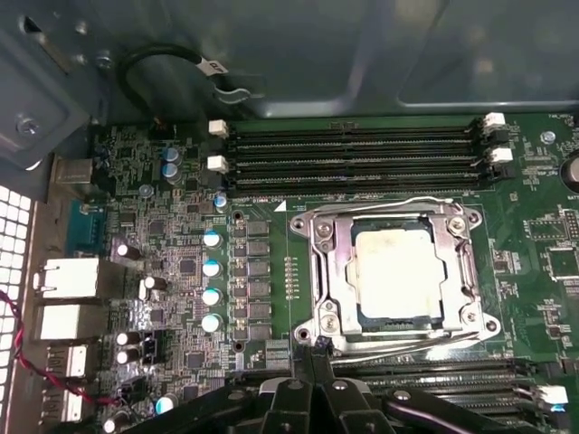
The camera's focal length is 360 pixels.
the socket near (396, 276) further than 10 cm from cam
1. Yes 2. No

1.

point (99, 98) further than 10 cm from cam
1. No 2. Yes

2.

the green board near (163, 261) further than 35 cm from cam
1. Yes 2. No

2.

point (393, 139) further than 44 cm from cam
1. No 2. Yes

1.

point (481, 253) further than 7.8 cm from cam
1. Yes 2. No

1.

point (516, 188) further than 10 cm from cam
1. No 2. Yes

2.

